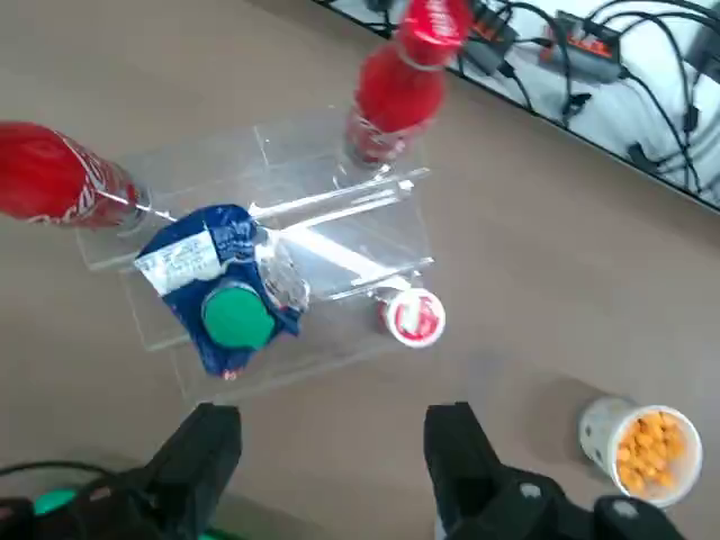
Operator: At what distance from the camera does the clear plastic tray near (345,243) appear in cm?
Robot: 43.1 centimetres.
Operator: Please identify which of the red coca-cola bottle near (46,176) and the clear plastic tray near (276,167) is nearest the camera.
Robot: The red coca-cola bottle.
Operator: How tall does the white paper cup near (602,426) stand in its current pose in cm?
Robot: 6.9 centimetres.
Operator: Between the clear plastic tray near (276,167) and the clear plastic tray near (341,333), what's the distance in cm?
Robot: 23.0 centimetres.
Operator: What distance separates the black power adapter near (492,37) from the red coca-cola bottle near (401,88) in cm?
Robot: 37.3 centimetres.
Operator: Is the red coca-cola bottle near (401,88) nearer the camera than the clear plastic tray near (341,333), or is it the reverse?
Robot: The red coca-cola bottle.
